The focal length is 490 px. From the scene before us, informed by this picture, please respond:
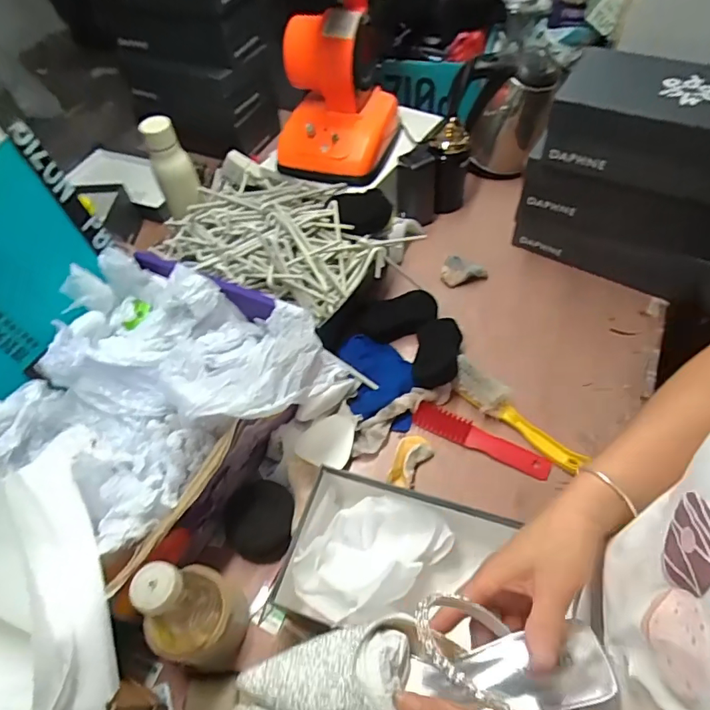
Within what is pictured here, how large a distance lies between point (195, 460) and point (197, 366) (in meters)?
0.107

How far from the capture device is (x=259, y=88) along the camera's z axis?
41.39 inches

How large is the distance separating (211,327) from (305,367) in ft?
0.550

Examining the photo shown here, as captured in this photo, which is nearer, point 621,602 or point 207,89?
point 621,602

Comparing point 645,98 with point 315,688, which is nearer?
point 315,688

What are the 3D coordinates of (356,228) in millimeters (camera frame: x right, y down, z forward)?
(3, -200, 777)

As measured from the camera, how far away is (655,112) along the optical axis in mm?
610

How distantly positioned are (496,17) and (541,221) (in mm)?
622

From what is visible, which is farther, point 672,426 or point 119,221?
point 119,221

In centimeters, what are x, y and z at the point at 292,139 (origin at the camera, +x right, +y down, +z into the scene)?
(-10.3, -35.2, 80.3)

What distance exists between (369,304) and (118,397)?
0.381 metres

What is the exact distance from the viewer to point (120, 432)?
23.45 inches

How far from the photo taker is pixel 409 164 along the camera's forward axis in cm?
83.9

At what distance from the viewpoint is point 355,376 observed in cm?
70.4

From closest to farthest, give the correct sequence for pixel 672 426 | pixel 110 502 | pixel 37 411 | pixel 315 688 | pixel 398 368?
pixel 315 688 < pixel 672 426 < pixel 110 502 < pixel 37 411 < pixel 398 368

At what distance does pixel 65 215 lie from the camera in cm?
59.3

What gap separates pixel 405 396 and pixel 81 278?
0.442 meters

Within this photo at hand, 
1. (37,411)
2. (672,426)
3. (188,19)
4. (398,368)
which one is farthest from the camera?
(188,19)

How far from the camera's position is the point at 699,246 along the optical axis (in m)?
0.698

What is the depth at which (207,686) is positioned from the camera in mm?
519

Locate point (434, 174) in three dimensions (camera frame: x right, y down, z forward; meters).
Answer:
(0.139, -0.317, 0.863)

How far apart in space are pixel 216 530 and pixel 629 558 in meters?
0.455

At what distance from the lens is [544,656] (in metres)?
0.309
